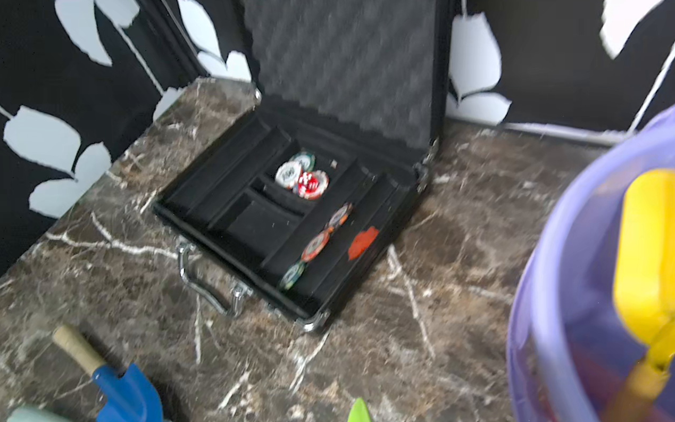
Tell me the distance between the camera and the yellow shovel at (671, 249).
Approx. 0.163 meters
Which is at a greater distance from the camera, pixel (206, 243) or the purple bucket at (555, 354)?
Pixel (206, 243)
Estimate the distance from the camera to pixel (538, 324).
Approx. 0.132 meters
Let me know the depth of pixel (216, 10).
Approx. 0.632 meters
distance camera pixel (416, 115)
Approx. 0.382 meters
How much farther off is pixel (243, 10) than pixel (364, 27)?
Approx. 0.121 meters
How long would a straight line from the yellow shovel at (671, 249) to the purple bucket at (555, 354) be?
Approx. 0.102 meters
